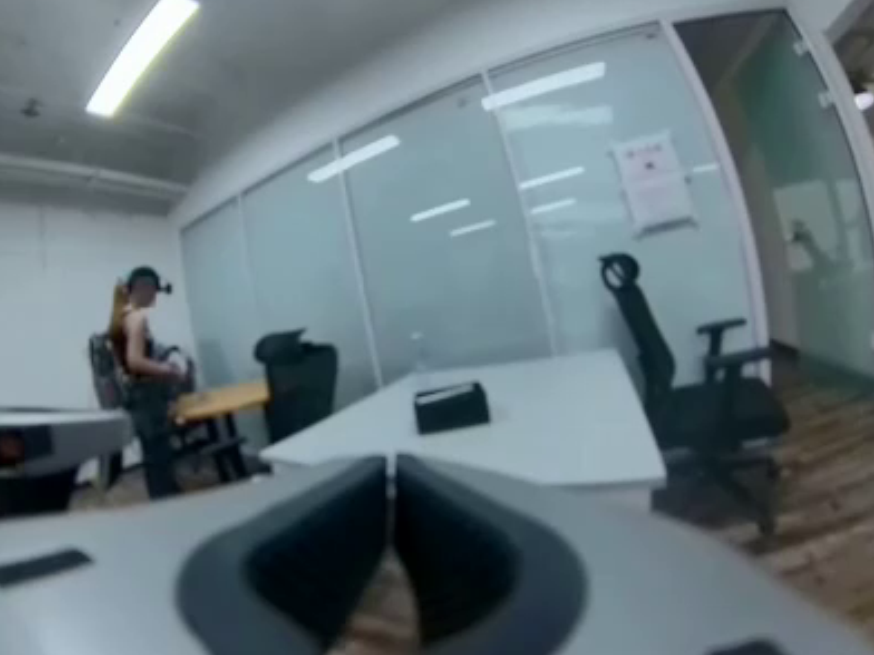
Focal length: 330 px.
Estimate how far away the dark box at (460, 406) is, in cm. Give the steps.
Real size ≈ 18.9 cm
Edge pixels: (416, 413), (486, 402)
Size in the image = √((486 − 416)² + (413 − 402)²) = 71 px
Distance = focal length × real size / size in the image = 330 × 18.9 / 71 = 87.8 cm
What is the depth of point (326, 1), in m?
2.065
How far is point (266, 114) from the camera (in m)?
2.628
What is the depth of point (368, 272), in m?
2.166
